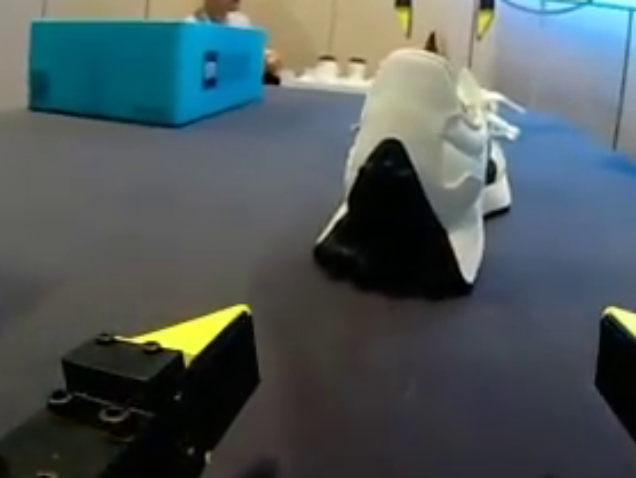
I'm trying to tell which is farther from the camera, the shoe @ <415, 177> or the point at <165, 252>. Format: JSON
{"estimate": "point at <165, 252>"}

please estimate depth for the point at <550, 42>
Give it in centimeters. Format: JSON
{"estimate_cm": 202.4}

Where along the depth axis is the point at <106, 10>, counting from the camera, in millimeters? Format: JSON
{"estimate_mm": 2270}

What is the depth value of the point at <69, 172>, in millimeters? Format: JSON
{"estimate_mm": 404}

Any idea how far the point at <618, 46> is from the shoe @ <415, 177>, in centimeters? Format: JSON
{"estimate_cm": 233.6}

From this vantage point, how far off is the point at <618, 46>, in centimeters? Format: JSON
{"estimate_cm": 187.9}

